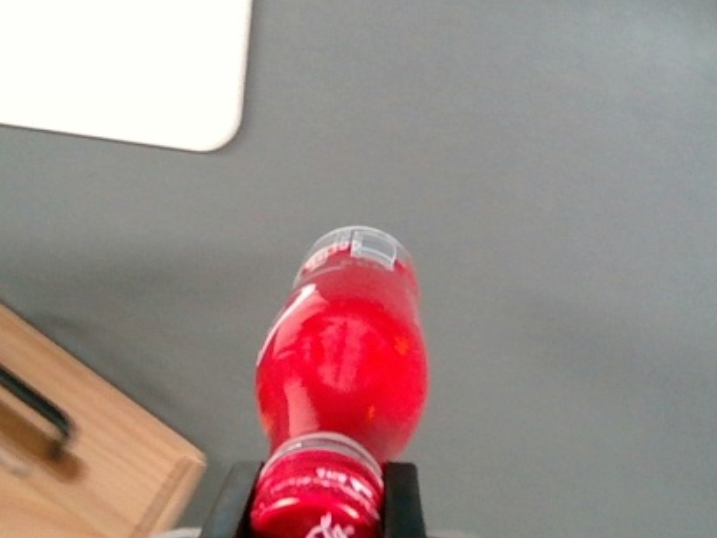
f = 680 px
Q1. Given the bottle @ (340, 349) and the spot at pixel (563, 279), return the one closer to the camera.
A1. the bottle @ (340, 349)

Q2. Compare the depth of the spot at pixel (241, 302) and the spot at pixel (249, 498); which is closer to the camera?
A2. the spot at pixel (249, 498)

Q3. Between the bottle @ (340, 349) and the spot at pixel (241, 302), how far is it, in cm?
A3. 43.4 cm

